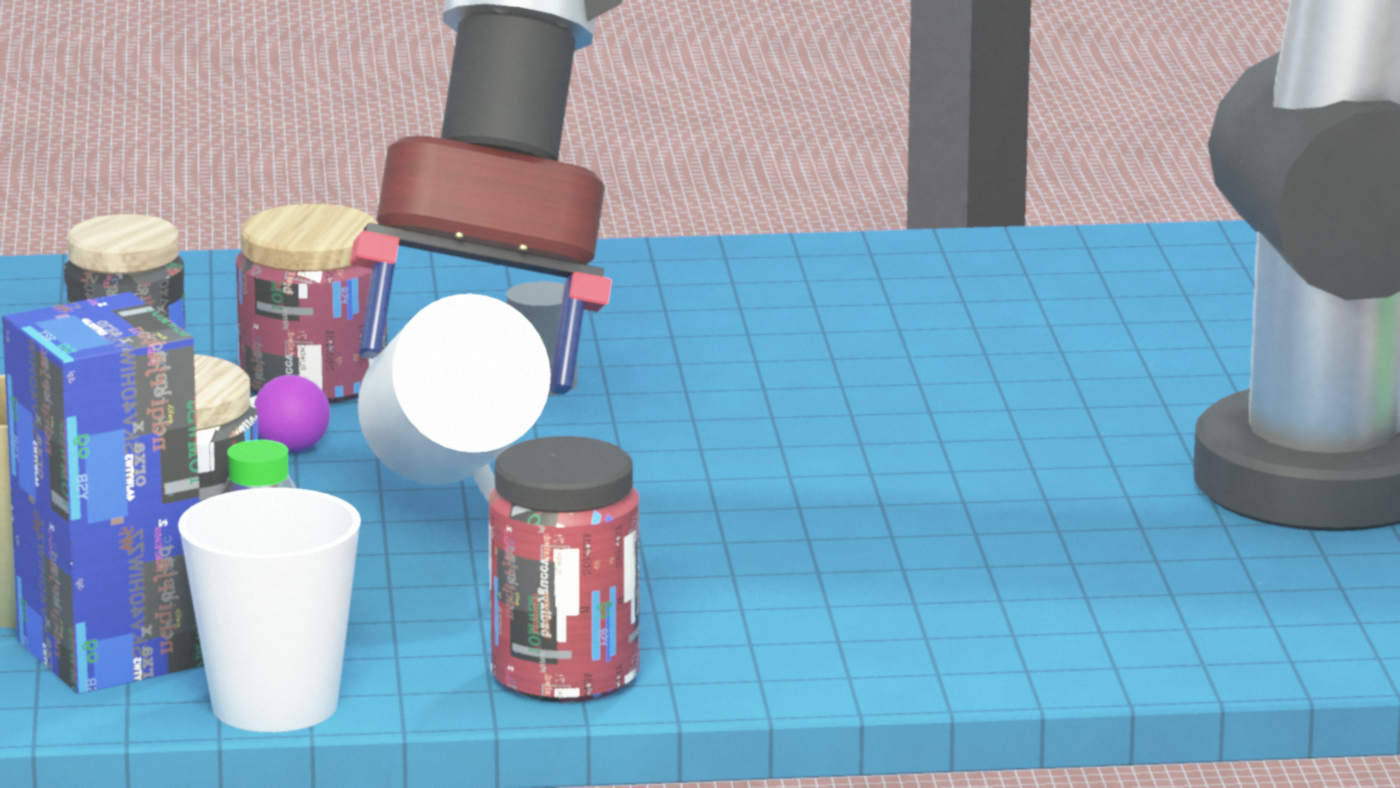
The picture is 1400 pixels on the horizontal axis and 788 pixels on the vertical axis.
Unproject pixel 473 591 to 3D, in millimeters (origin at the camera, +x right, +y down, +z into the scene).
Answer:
(-117, 102, 2665)

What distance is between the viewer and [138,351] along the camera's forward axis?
2500 mm

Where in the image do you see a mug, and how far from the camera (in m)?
(454, 391), 2.612 m

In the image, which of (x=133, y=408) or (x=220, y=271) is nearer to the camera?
(x=133, y=408)

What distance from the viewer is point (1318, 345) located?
2.734 meters

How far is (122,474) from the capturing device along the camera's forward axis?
2.517m

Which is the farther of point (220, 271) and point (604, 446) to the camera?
point (220, 271)

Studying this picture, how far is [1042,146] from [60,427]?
2.870 m

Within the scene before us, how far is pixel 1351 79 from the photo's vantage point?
2.682 meters

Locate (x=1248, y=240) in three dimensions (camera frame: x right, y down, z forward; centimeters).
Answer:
(33.7, -9.4, 317.7)

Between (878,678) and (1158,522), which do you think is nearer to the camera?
(878,678)

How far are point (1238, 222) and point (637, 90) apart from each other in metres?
2.286

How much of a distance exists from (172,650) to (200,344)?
0.467 metres

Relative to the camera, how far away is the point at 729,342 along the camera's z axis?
3.008m

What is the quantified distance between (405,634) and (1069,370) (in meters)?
0.523

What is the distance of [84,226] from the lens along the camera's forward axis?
9.387 feet

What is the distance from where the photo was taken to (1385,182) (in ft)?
8.807

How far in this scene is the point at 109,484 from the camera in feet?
8.250

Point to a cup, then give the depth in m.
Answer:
(271, 602), 2.469 m
